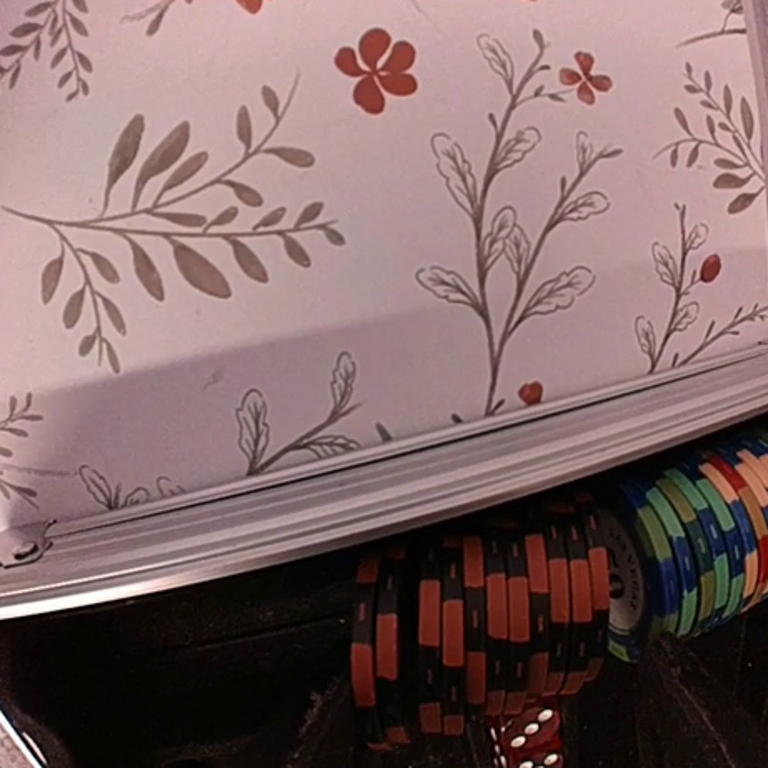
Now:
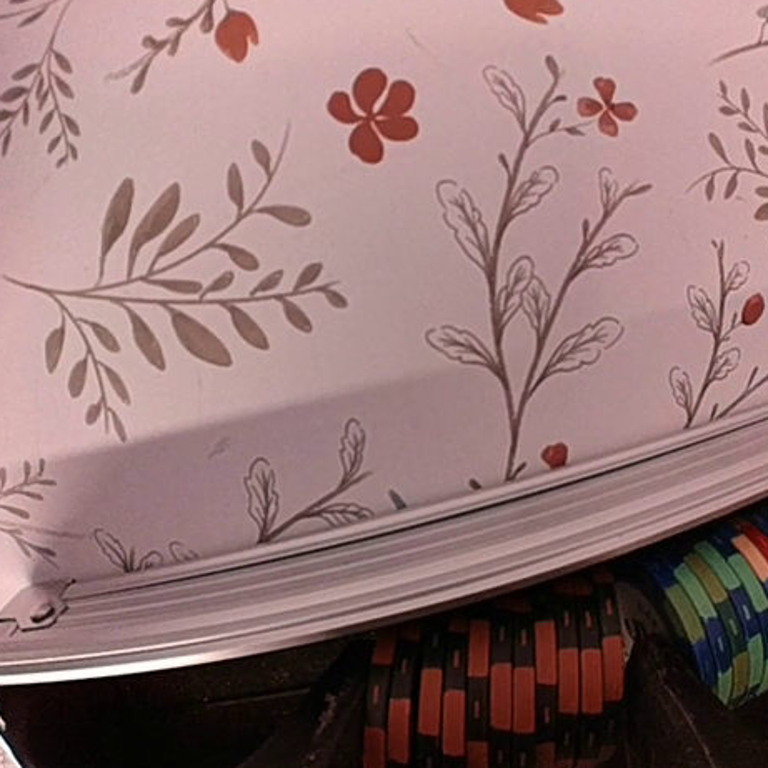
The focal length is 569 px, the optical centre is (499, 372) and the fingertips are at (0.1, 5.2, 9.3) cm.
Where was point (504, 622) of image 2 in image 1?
[495, 537]
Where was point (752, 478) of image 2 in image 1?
[718, 407]
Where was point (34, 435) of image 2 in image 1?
[22, 368]
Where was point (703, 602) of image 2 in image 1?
[673, 522]
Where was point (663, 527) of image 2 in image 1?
[642, 444]
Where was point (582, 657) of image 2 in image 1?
[570, 567]
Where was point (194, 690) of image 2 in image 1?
[175, 634]
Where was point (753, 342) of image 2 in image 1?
[711, 298]
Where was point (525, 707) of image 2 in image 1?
[520, 615]
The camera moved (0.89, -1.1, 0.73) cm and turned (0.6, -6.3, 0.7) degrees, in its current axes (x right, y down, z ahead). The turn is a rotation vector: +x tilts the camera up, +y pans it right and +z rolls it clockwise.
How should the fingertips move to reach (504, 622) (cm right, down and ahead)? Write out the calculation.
In image 1: (495, 537)
Lens distortion: too large to triangulate
Depth ≈ 8.4 cm
Right of the camera ≈ 0.1 cm
Down from the camera ≈ 3.9 cm
From the fingertips = (right, down, depth) - fingertips = (0.1, 3.9, 8.4) - (0.1, 5.2, 9.3) = (0.0, -1.3, -0.9) cm
If I closed now, would that point be between the fingertips? maybe
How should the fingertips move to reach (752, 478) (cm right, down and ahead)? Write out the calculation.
In image 1: (718, 407)
Lens distortion: too large to triangulate
Depth ≈ 9.0 cm
Right of the camera ≈ 4.3 cm
Down from the camera ≈ 1.8 cm
From the fingertips = (right, down, depth) - fingertips = (4.3, 1.8, 9.0) - (0.1, 5.2, 9.3) = (4.2, -3.4, -0.3) cm
If I closed now, would that point be between the fingertips? no
